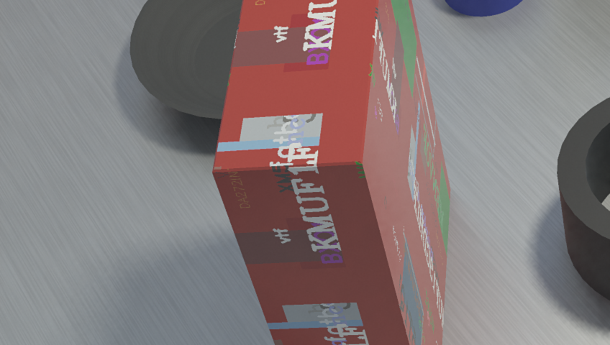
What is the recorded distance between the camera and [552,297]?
78.0 cm

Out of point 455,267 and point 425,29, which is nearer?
point 455,267

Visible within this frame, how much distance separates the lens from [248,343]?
0.80m

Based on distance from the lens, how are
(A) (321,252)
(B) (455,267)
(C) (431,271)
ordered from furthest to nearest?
(B) (455,267)
(C) (431,271)
(A) (321,252)

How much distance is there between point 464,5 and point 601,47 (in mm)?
81

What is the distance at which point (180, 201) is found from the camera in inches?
34.11

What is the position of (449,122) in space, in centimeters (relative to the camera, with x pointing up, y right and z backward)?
(2.6, 7.5, -86.5)

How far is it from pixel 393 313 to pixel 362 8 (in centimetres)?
12.2

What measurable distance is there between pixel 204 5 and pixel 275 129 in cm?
34.6

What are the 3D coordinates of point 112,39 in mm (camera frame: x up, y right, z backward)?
(77, -111, -961)

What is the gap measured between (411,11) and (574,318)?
16.3cm

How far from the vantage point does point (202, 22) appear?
3.099ft

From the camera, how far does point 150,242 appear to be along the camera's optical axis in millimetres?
852

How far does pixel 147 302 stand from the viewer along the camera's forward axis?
2.709 feet

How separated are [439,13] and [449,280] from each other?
187mm

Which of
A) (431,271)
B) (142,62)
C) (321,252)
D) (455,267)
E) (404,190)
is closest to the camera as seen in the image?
(321,252)

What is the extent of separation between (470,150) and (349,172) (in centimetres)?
25.9

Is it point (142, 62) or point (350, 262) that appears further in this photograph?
point (142, 62)

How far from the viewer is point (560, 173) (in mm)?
765

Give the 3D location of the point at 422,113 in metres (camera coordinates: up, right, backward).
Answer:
(0.027, 0.053, -0.752)

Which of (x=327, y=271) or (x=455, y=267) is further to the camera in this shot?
(x=455, y=267)

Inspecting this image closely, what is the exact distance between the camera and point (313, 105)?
0.62m

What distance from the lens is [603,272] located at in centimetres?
75.9
